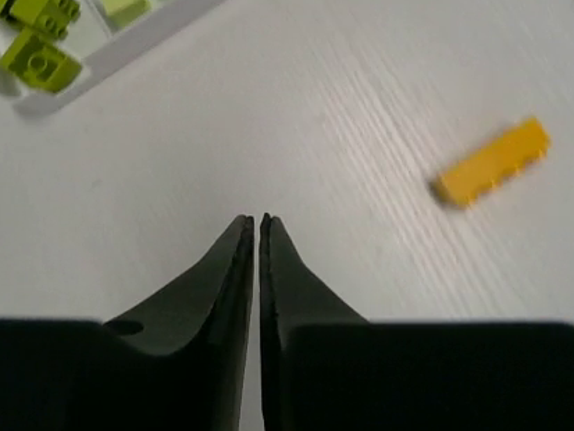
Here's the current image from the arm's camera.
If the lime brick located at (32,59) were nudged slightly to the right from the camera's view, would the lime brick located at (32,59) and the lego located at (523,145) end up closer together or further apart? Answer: Closer together
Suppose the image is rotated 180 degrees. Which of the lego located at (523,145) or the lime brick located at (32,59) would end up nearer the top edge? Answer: The lego
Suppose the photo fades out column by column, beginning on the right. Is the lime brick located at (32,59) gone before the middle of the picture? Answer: No
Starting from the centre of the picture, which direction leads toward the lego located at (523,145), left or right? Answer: Right
